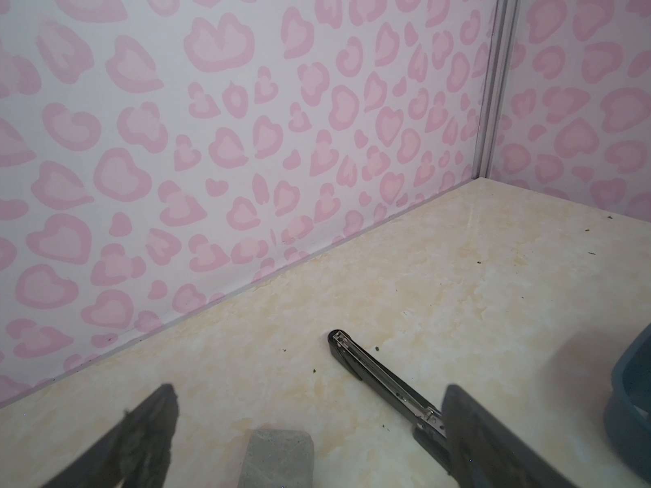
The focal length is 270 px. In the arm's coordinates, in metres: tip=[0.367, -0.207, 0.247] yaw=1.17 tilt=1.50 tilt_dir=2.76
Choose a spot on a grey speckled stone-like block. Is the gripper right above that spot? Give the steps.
Grey speckled stone-like block: pixel (280, 456)
Going straight down, the gripper lands: below the image
Gap right in the image ≈ -0.059 m
Gap up in the image ≈ 0.074 m
Image right, in the arm's axes = (cos(yaw), sin(yaw)) = (cos(1.17), sin(1.17)) = (0.390, 0.921)
Image up, in the arm's axes = (-sin(yaw), cos(yaw)) = (-0.921, 0.390)
Move = gap right × image right + gap up × image up = -0.059 × (0.390, 0.921) + 0.074 × (-0.921, 0.390) = (-0.091, -0.025) m
Target = tip + move = (0.367, -0.207) + (-0.091, -0.025) = (0.276, -0.232) m
Length of the move = √((-0.091)² + (-0.025)²) = 0.094 m
Lined up (within 0.02 m)? 0.094 ≥ 0.02, so no
